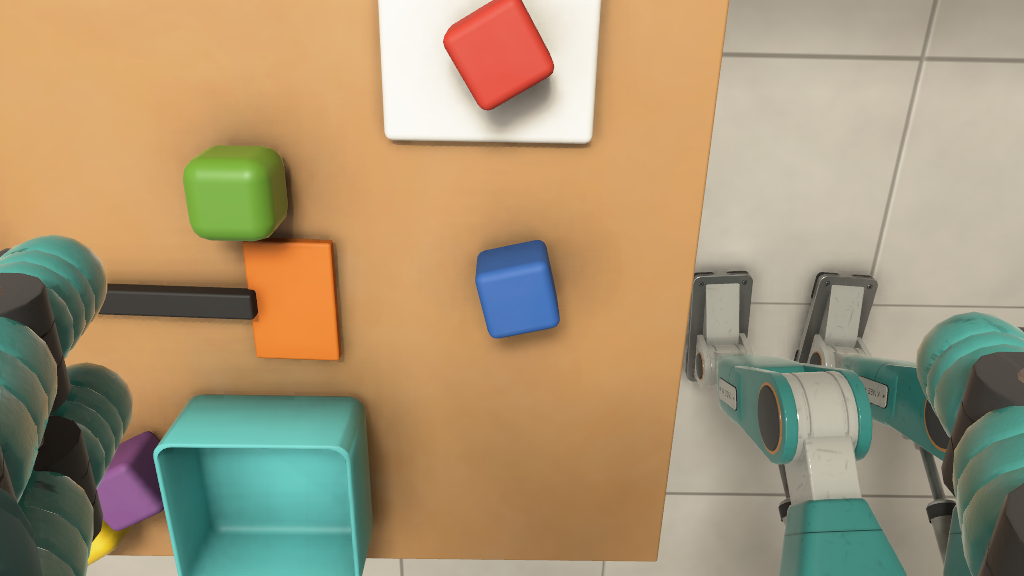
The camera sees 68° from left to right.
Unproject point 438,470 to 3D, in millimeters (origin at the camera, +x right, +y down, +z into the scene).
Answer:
(-48, 119, 499)

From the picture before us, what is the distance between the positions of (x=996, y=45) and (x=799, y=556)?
81.5cm

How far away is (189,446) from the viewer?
0.42m

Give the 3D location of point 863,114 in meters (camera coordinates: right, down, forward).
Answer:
(0.530, -0.262, 1.154)

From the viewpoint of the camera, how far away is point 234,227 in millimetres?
383

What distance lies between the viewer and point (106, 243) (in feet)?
1.42

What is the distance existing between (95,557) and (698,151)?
438 mm

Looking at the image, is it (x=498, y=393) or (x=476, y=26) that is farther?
(x=498, y=393)

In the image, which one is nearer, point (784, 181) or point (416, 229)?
point (416, 229)

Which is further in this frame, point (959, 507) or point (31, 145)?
point (31, 145)

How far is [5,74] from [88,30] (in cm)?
5.2

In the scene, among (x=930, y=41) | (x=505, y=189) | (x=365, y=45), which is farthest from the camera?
(x=930, y=41)

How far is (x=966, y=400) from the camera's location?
108 millimetres

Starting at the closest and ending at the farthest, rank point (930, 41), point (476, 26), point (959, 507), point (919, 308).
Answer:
point (959, 507) < point (476, 26) < point (930, 41) < point (919, 308)

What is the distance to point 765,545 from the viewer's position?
1499 millimetres

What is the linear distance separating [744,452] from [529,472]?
3.330 ft

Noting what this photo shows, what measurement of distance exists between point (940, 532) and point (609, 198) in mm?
772

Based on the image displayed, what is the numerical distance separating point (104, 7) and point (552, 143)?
23.5 cm

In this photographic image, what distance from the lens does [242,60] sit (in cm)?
39.2

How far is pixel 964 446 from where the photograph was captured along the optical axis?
0.10 metres

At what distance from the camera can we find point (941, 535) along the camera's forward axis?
0.93m

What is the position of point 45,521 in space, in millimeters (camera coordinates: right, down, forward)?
(-58, 29, 95)

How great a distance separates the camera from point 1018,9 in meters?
1.09
